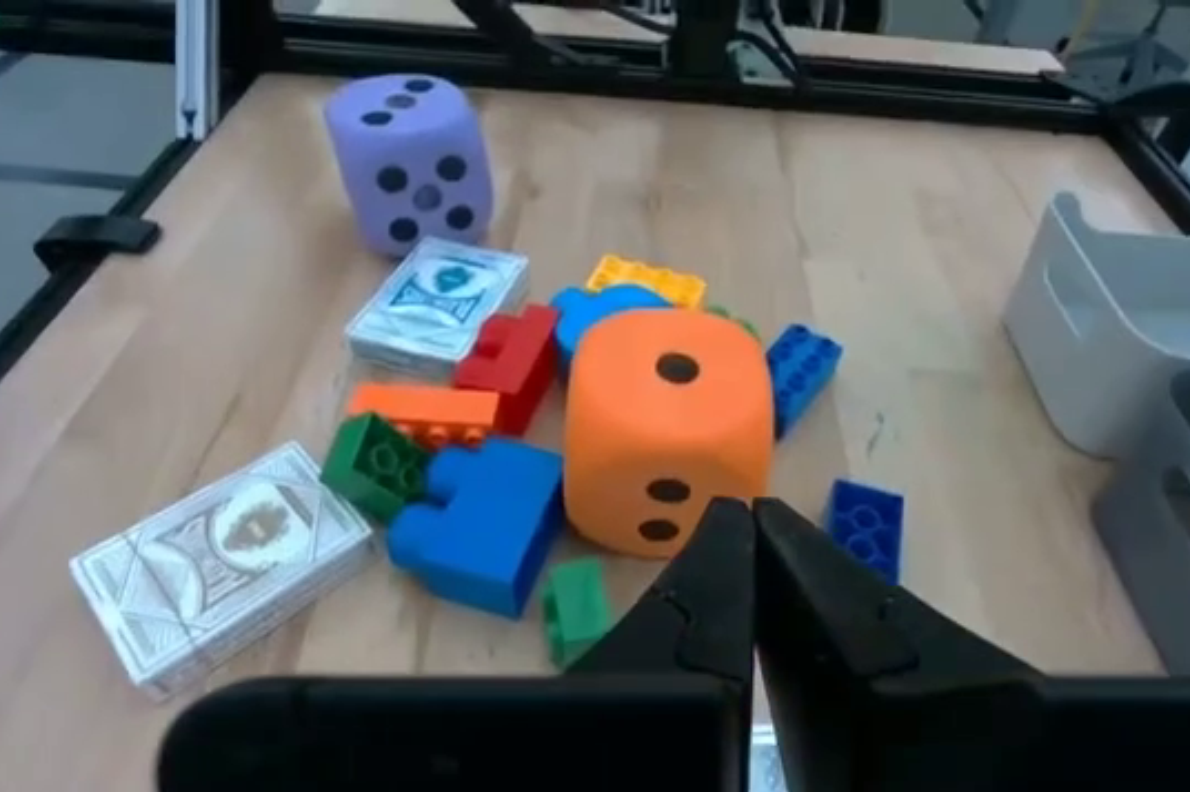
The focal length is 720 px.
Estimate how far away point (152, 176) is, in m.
0.464
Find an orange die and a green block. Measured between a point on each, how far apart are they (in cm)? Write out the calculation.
Orange die: at (669, 378), depth ≈ 28.3 cm
Green block: at (374, 466), depth ≈ 29.4 cm
Difference across the image ≈ 12.6 cm
Depth difference = 29.4 − 28.3 = 1.1 cm
Straight-line distance = √(difference across the image² + depth difference²) = √(12.6² + 1.1²) = 12.6 cm
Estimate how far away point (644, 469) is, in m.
0.265
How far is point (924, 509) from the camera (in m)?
0.347
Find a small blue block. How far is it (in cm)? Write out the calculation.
Location: (474, 535)
Opposite edges: (443, 595), (514, 442)
Apparent size = √((514 − 443)² + (595 − 442)²) = 169 px
Physical size ≈ 6.8 cm
Distance = focal length × physical size ÷ apparent size = 720 × 6.8 ÷ 169 = 29.0 cm
